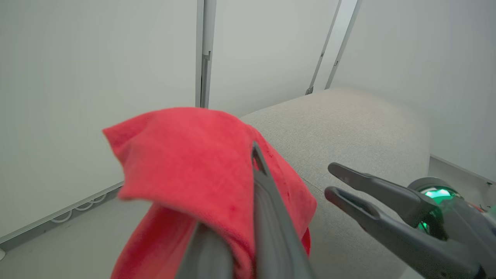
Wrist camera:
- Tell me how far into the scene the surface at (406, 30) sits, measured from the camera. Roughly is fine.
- Looking through the camera, the surface at (406, 30) is about 41in away.
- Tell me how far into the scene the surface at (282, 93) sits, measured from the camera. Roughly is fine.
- Looking through the camera, the surface at (282, 93) is about 51in away.
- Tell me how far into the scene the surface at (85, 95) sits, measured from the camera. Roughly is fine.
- Looking through the camera, the surface at (85, 95) is about 19in away.
